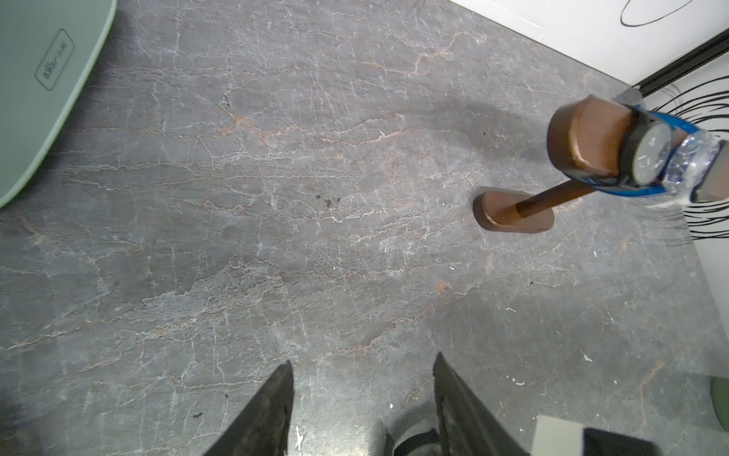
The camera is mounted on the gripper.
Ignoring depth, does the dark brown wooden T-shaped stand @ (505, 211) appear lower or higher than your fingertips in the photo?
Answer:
higher
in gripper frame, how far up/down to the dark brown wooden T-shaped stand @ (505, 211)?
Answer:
down by 35 mm
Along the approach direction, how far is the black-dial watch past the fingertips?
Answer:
approximately 117 mm
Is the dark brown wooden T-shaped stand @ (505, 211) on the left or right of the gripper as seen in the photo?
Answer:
right
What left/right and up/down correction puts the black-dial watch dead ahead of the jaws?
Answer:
right by 194 mm, then up by 58 mm
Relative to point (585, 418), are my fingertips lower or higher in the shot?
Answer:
higher
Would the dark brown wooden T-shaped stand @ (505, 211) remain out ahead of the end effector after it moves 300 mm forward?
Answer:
no
